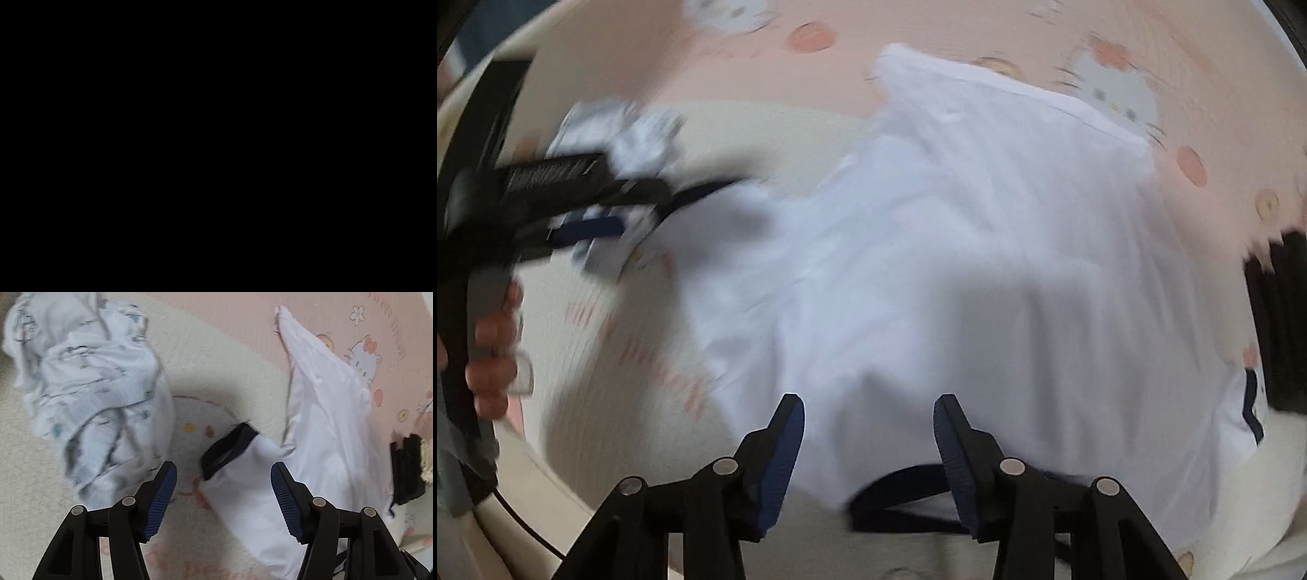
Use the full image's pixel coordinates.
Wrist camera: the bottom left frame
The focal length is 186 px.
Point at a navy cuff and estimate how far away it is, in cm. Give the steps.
Pixel: (225, 447)
Opposite edges: (218, 439), (234, 459)
Span in pixels = √((234 − 218)² + (459 − 439)²) = 26 px
Real span ≈ 2.6 cm
Depth = focal length × real span / span in pixels = 186 × 2.6 / 26 = 18.6 cm
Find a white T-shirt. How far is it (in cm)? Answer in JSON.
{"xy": [322, 415], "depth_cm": 27.8}
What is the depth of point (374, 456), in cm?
34.9
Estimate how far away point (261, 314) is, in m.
0.31
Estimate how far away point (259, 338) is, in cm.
28.2
